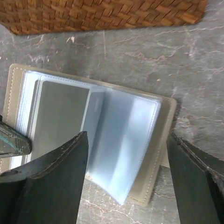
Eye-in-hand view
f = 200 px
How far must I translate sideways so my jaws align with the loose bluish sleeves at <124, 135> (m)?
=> 0.003 meters left
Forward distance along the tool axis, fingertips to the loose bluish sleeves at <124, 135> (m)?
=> 0.020 meters
